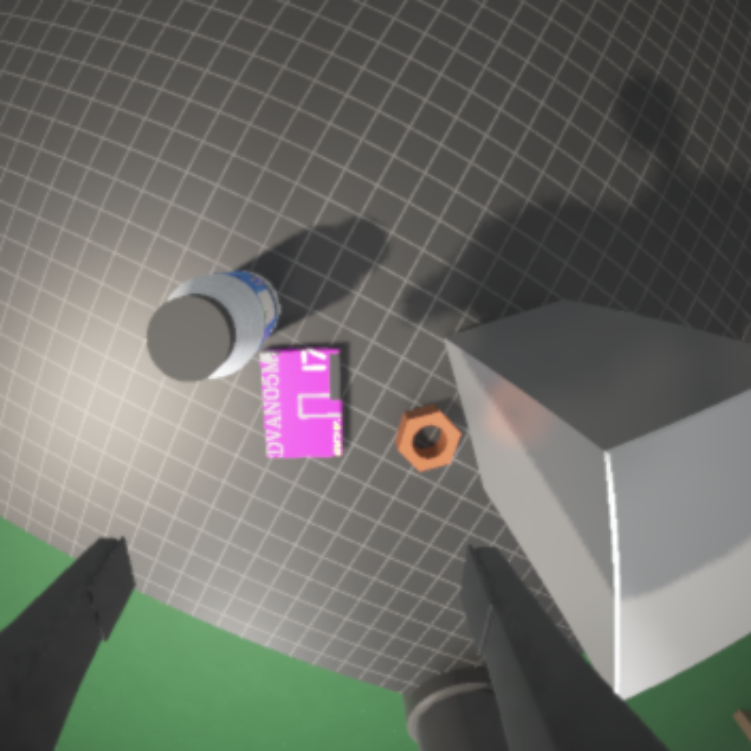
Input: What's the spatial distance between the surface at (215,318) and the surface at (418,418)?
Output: Approx. 14.9 centimetres.
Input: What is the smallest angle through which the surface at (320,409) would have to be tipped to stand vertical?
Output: Approx. 90°.
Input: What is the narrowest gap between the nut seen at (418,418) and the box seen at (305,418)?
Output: Approx. 3.2 centimetres.
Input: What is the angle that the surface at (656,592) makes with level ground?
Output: Approx. 0°.
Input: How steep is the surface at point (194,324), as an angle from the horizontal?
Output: Approx. 0°.
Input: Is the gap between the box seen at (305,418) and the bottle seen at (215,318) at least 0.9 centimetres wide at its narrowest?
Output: No.
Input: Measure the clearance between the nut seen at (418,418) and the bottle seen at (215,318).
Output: Approx. 9.0 centimetres.
